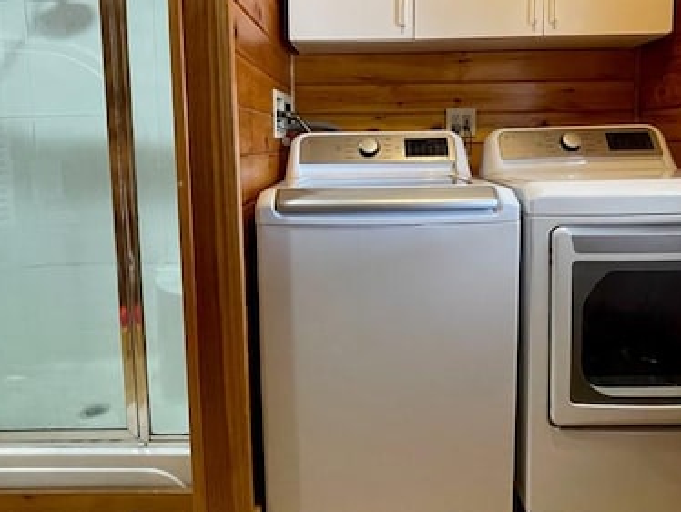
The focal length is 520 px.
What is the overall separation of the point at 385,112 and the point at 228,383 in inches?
48.1

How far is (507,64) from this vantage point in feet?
6.54

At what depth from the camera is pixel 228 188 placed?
1250 millimetres

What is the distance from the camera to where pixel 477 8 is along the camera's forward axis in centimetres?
170

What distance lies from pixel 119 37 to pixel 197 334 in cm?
95

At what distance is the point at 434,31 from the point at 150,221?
3.82 feet

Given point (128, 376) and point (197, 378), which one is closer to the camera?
point (197, 378)

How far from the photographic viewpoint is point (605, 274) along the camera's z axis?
129 centimetres

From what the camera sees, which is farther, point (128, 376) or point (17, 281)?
point (17, 281)

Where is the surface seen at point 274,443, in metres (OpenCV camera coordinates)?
(-0.17, 0.48, 1.44)

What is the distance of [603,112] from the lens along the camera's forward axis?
6.63 ft

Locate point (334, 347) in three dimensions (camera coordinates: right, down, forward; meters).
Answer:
(-0.01, 0.22, 1.37)

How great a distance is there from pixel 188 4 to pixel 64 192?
1143mm

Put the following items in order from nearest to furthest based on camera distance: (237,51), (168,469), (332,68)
(237,51)
(168,469)
(332,68)

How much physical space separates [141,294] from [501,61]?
1582mm

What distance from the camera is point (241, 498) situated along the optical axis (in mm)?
1434

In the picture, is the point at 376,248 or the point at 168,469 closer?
the point at 376,248

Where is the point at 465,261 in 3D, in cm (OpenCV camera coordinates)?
(31, 1, 131)

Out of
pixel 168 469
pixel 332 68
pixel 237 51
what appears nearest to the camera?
pixel 237 51

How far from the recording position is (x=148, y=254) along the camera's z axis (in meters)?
1.76

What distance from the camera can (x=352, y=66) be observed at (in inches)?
79.8

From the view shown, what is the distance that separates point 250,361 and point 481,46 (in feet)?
4.63

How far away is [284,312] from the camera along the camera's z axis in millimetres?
1352
